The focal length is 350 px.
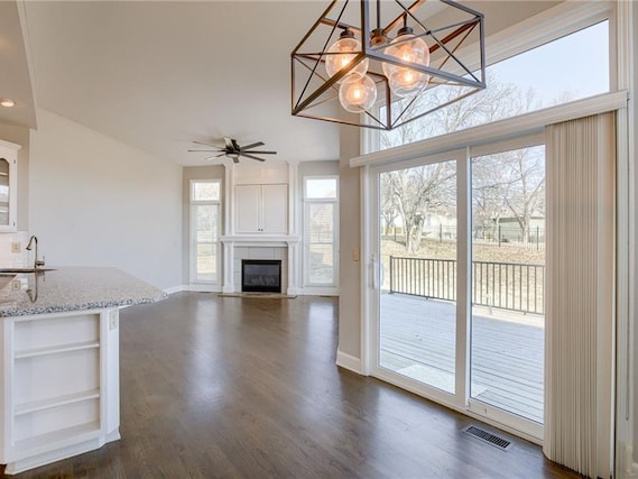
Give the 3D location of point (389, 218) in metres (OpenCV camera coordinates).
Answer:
(0.66, -0.20, 3.29)

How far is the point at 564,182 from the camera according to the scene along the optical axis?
2.08m

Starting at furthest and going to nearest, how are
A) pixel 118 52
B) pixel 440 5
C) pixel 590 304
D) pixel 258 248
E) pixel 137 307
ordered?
pixel 258 248
pixel 137 307
pixel 118 52
pixel 440 5
pixel 590 304

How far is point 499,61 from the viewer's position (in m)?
2.48

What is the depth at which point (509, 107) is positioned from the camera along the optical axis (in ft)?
7.96

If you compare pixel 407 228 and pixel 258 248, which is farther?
pixel 258 248

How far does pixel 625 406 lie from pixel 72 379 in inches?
126

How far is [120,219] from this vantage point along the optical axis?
20.4 feet

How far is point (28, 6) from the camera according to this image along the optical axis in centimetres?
256

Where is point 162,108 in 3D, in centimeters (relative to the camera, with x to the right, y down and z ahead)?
(-217, -181, 467)

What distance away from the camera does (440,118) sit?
9.29 feet

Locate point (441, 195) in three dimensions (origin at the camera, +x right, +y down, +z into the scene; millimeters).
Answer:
(1006, -362, 2898)

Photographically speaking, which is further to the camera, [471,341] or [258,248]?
[258,248]

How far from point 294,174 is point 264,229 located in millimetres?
1458

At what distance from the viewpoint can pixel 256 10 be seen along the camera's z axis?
268 centimetres

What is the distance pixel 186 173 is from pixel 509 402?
7.83m

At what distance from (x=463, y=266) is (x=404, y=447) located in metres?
1.34

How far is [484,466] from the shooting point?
6.84 ft

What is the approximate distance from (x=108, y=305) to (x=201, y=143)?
4.90 metres

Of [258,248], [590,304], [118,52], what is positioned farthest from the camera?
[258,248]

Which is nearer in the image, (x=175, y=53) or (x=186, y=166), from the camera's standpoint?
(x=175, y=53)

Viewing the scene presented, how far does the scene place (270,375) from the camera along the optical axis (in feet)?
11.0

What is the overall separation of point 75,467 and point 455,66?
3710mm
